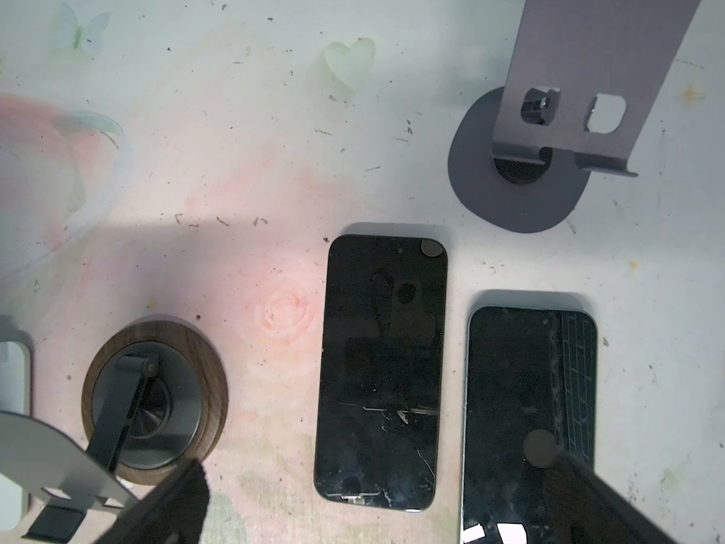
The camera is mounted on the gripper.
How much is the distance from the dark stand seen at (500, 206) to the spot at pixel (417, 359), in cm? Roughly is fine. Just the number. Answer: 10
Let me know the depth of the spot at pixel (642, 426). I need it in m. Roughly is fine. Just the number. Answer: 0.20
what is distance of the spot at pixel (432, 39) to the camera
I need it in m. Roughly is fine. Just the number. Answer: 0.23
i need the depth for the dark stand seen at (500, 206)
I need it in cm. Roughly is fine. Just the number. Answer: 21
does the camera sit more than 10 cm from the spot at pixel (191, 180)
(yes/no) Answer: Yes.
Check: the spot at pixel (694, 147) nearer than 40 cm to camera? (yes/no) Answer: Yes.
